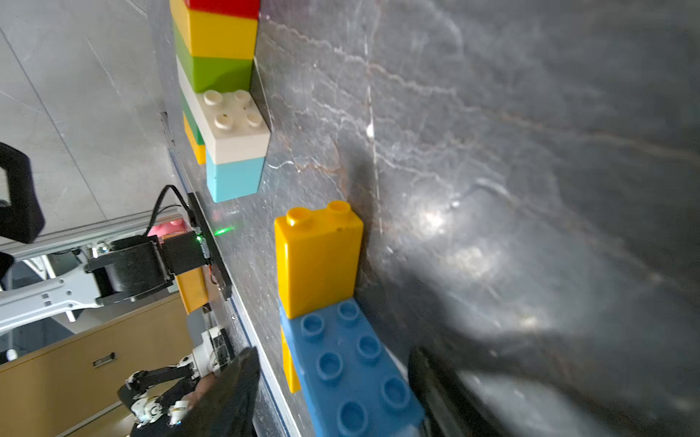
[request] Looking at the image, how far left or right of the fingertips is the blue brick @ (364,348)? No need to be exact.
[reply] 10 mm right
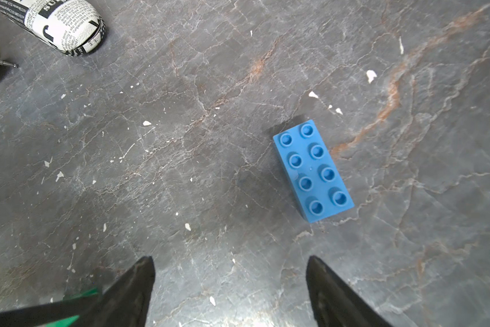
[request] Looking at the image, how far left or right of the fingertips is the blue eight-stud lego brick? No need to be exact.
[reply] 57 mm right
